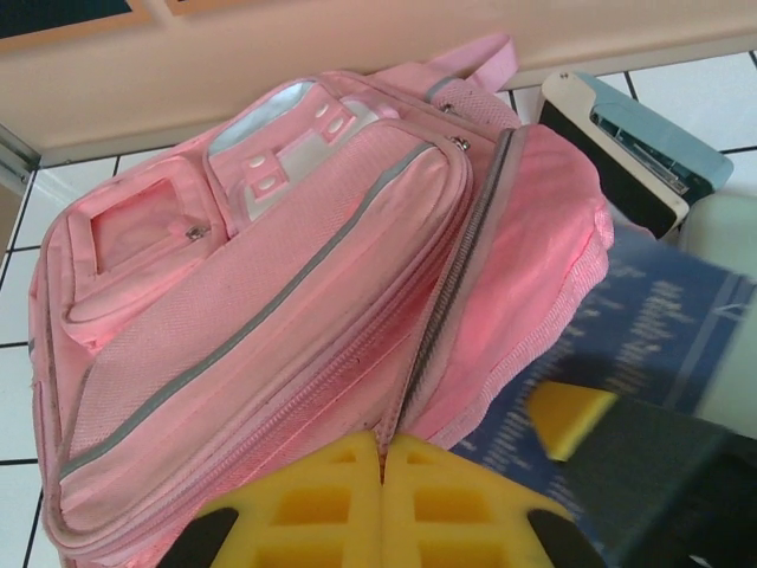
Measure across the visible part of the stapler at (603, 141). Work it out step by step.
True size ≈ 13.3 cm
Endpoints: (543, 104), (697, 200)
Size in pixels = √((697 − 543)² + (200 − 104)²) = 181 px
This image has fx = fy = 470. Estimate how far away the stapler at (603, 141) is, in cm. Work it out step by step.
Distance from the camera = focal length × true size ÷ size in pixels = 470 × 13.3 ÷ 181 = 34.5 cm
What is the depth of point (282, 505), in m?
0.068
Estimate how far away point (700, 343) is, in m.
0.188
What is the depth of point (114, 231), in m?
0.357
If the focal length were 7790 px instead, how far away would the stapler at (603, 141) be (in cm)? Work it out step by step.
Distance from the camera = focal length × true size ÷ size in pixels = 7790 × 13.3 ÷ 181 = 572.4 cm
